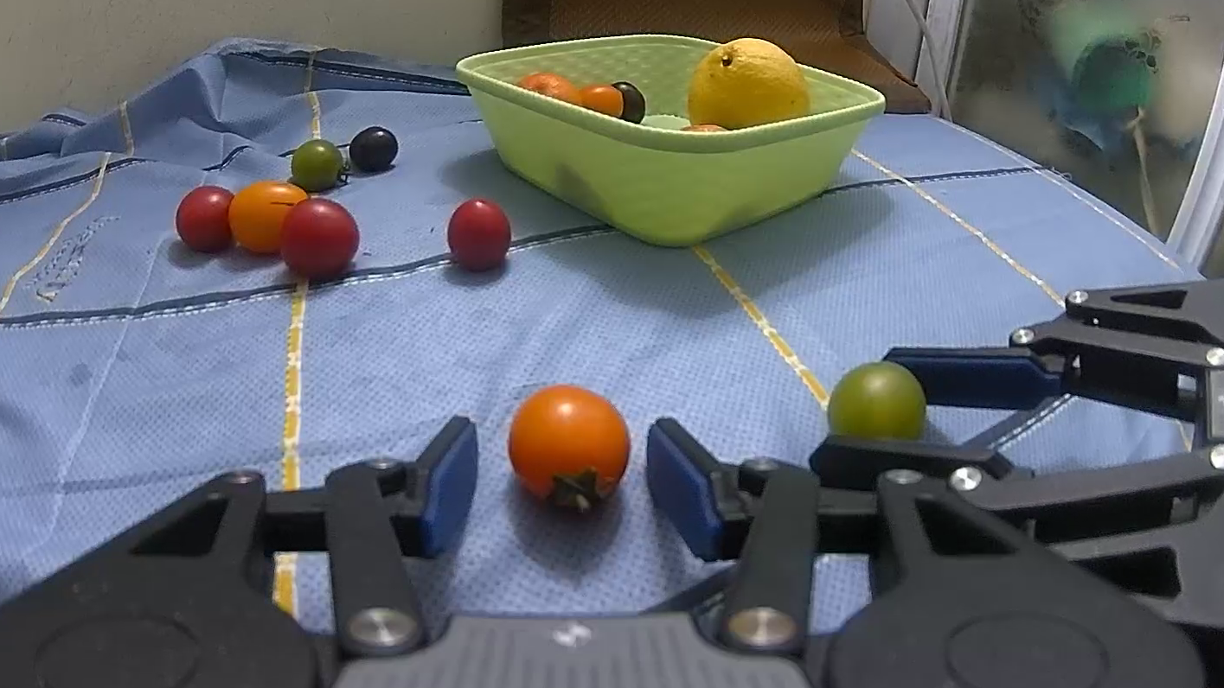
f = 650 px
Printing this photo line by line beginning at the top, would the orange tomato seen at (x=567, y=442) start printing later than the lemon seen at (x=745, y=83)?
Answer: yes
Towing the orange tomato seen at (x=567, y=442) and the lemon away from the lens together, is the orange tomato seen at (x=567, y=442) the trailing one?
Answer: yes
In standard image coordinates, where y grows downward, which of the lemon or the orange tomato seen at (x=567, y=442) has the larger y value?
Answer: the orange tomato
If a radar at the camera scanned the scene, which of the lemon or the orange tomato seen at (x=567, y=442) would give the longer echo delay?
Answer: the lemon
